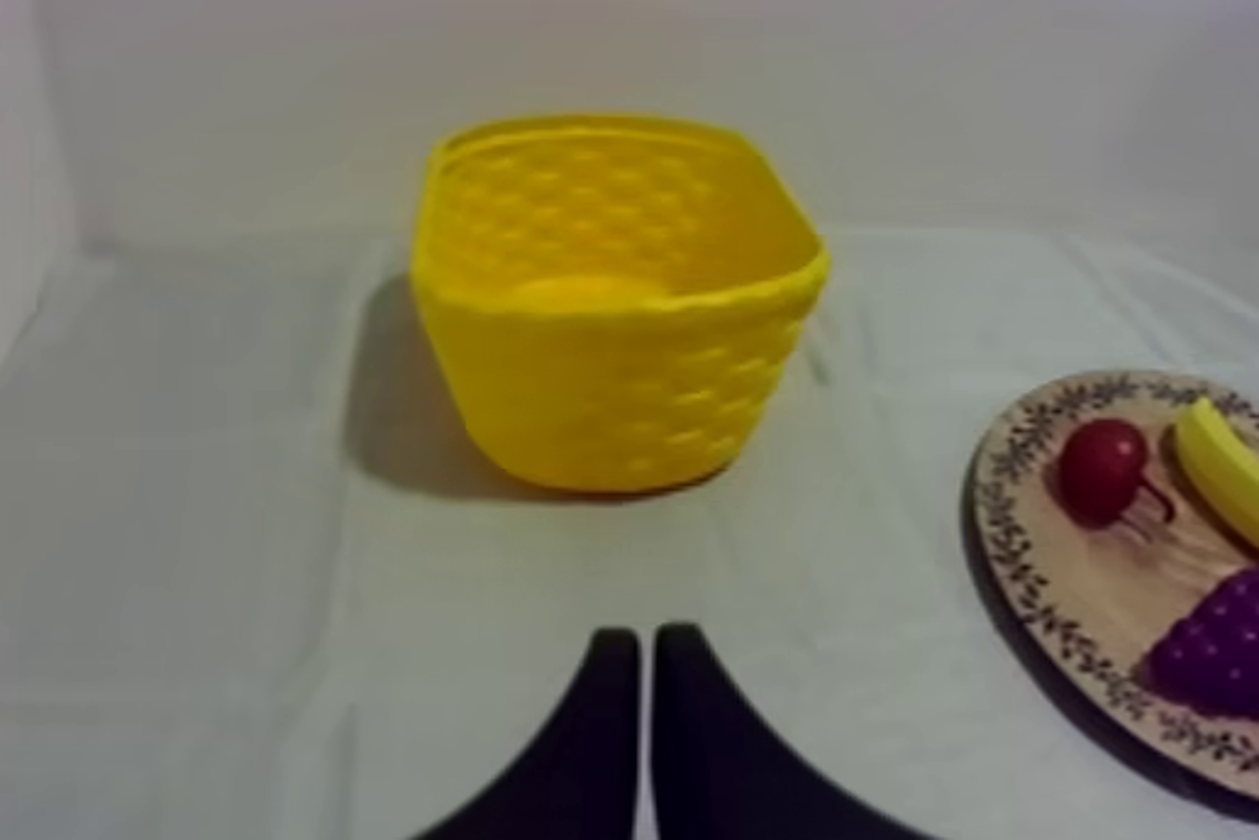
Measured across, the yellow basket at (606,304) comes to 0.173m.
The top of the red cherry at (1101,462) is 0.048m above the table.
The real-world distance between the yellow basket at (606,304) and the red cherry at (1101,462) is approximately 0.262m.
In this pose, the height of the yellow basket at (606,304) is 0.115m.
